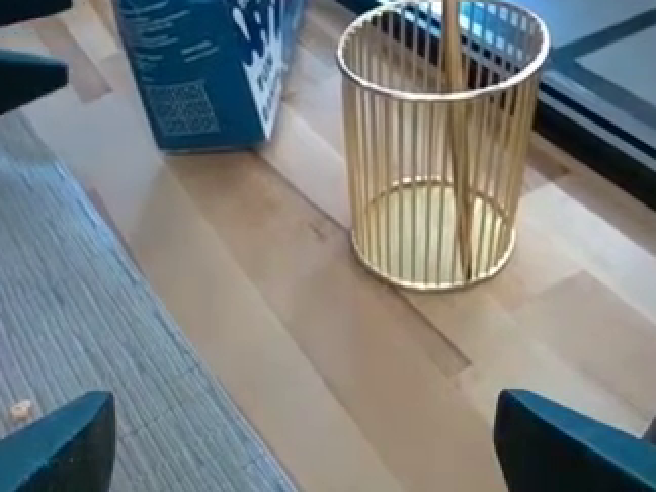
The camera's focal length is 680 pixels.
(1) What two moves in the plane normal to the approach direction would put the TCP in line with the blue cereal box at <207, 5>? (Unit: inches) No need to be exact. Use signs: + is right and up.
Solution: [-2, +3]
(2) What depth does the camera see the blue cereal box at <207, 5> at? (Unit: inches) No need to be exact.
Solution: 13
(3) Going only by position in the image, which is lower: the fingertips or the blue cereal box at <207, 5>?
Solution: the fingertips
